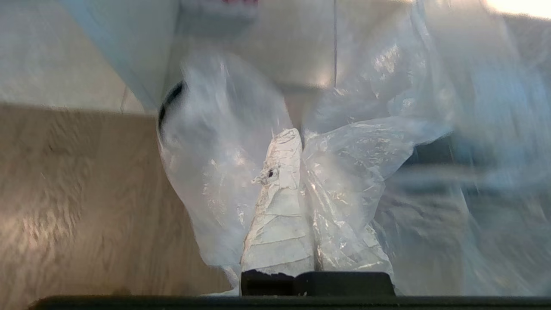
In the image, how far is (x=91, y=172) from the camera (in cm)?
73.7

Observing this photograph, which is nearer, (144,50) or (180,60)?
(144,50)

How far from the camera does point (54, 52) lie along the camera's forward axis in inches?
32.86

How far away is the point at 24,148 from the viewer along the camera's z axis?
73.7 cm

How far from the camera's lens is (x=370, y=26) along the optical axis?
3.355ft

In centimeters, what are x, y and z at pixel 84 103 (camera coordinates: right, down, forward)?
(-55.8, -14.8, 79.4)

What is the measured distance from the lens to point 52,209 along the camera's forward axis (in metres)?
0.70

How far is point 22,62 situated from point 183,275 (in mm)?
787

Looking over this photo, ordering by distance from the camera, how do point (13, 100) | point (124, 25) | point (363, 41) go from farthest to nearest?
point (363, 41), point (13, 100), point (124, 25)

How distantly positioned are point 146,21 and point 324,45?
560mm

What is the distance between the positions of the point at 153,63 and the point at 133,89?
95 mm

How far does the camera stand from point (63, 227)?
27.14 inches

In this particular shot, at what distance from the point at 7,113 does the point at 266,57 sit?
75.9 cm

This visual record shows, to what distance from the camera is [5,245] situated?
666 millimetres

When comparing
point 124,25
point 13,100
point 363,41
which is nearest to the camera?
point 124,25

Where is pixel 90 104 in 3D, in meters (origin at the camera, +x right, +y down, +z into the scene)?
(-0.541, -0.145, 0.795)

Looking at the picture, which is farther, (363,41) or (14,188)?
(363,41)

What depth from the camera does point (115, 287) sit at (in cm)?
66.3

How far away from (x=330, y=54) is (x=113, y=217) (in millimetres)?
824

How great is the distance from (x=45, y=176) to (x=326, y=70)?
0.87 meters

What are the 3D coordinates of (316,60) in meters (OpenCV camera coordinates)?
(0.134, -0.316, 0.928)

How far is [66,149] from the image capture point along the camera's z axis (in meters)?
0.75
